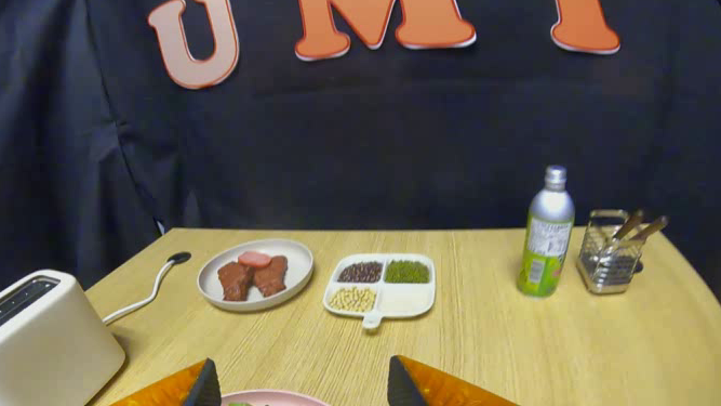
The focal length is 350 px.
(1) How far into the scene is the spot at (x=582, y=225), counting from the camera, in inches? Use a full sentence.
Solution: The range from the camera to the spot at (x=582, y=225) is 26 in.
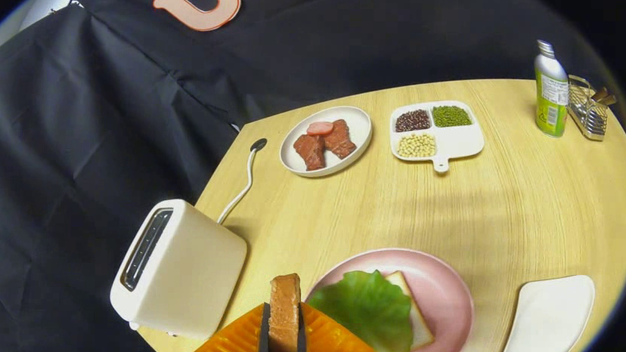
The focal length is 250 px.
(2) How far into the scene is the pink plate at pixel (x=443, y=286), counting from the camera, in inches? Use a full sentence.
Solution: The range from the camera to the pink plate at pixel (x=443, y=286) is 8 in.
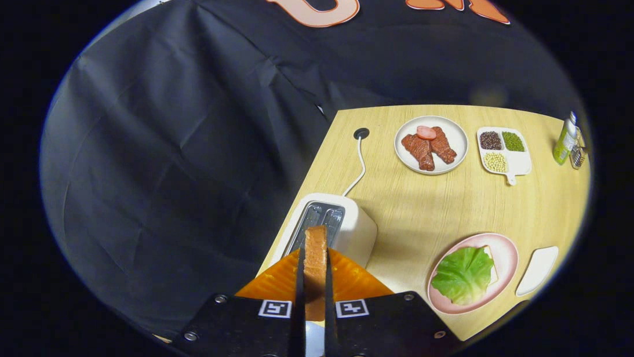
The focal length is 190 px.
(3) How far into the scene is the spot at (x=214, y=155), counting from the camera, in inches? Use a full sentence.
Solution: The range from the camera to the spot at (x=214, y=155) is 28 in.
